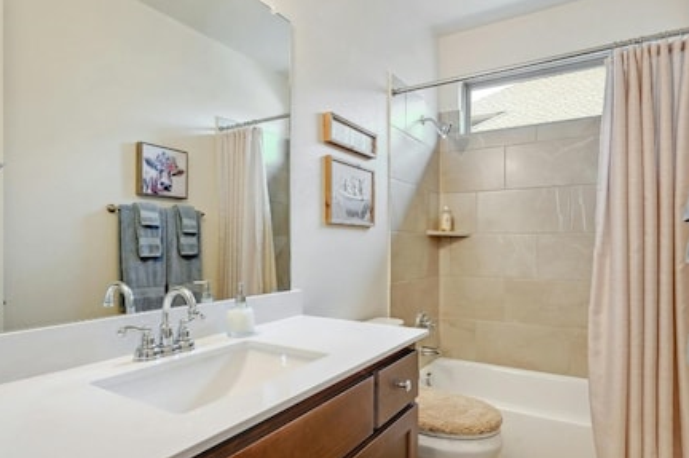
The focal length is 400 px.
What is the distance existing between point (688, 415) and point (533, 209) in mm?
1320

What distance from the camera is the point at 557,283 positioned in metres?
2.38

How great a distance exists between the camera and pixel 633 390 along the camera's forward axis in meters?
1.61

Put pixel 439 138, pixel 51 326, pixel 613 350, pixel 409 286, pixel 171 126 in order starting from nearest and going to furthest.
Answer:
1. pixel 51 326
2. pixel 171 126
3. pixel 613 350
4. pixel 409 286
5. pixel 439 138

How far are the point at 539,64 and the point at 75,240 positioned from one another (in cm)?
211

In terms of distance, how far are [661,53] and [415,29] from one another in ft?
4.44

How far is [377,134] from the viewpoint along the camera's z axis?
7.11 ft

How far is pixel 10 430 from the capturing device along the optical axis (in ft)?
2.13

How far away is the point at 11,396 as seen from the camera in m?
0.79

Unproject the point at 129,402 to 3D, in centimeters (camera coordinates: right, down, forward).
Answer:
(-38, 32, 74)

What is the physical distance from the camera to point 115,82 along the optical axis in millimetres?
1104

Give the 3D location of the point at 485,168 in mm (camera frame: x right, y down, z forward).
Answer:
(956, -401, 2663)

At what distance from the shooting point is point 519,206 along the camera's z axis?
2526mm

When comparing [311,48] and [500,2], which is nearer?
[311,48]

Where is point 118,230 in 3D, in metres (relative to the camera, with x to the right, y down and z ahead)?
(-0.58, 0.01, 1.09)

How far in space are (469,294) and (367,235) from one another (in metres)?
1.04

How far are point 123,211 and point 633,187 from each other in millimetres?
1956

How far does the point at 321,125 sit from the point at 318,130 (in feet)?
0.09

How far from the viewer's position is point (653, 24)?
86.7 inches

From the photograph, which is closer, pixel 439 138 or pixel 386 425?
pixel 386 425

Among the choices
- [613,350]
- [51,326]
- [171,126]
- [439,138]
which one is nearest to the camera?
[51,326]

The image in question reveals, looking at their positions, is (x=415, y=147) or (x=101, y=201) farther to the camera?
(x=415, y=147)

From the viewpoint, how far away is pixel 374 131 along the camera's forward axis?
213 centimetres
